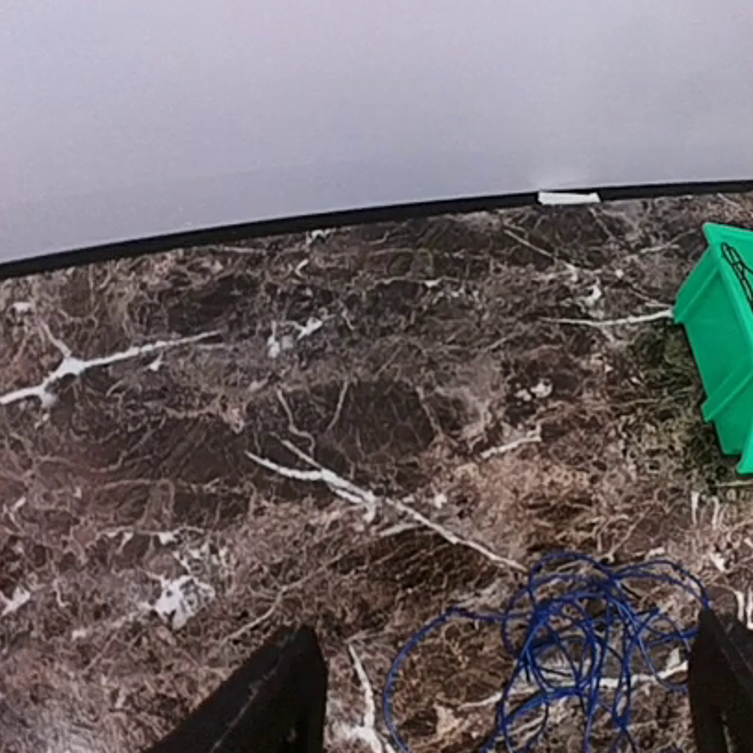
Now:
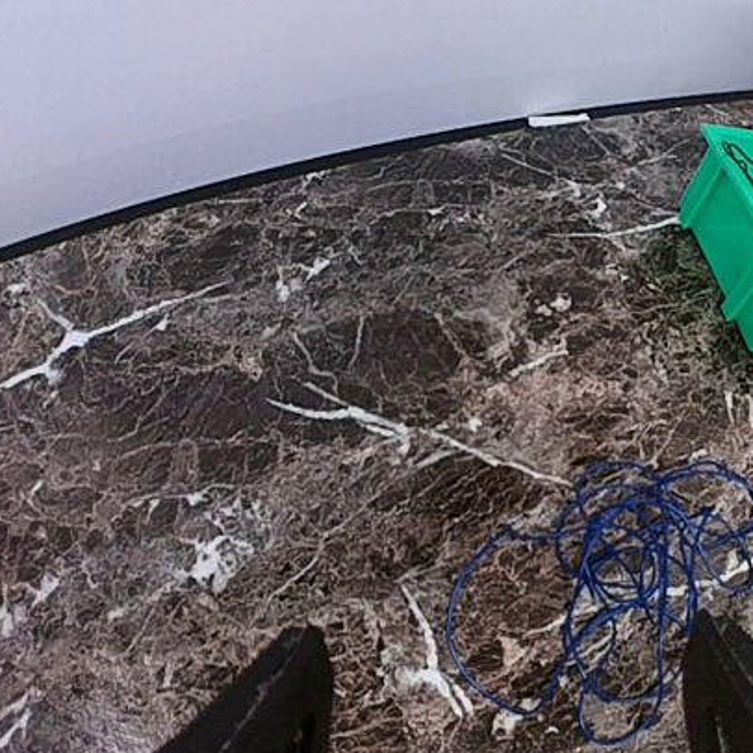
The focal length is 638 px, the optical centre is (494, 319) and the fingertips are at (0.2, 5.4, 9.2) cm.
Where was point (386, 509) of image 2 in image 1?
[345, 571]
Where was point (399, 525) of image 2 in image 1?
[355, 589]
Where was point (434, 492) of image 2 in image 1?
[392, 561]
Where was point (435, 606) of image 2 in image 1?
[379, 669]
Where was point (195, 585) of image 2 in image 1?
[157, 618]
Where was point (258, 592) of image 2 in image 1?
[214, 634]
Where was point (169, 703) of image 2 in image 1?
[119, 723]
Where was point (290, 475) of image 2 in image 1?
[258, 528]
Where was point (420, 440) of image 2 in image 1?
[385, 510]
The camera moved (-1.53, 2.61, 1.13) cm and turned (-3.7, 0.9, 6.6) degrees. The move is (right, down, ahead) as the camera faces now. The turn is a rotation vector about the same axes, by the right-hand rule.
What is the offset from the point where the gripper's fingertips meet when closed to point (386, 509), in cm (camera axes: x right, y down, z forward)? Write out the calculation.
Match in image 1: (345, 571)
Lens distortion: too large to triangulate
Depth: about 31.0 cm
Right of the camera: about -5.5 cm
Down from the camera: about 9.6 cm
Offset = (right, down, depth) - fingertips = (-5.5, 9.6, 31.0) - (0.2, 5.4, 9.2) = (-5.7, 4.2, 21.8) cm
Between the fingers? no
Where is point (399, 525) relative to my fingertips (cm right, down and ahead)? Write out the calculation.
Match in image 1: (355, 589)
Lens distortion: too large to triangulate
Depth: about 30.6 cm
Right of the camera: about -4.8 cm
Down from the camera: about 10.3 cm
Offset = (right, down, depth) - fingertips = (-4.8, 10.3, 30.6) - (0.2, 5.4, 9.2) = (-5.0, 4.9, 21.4) cm
Between the fingers? no
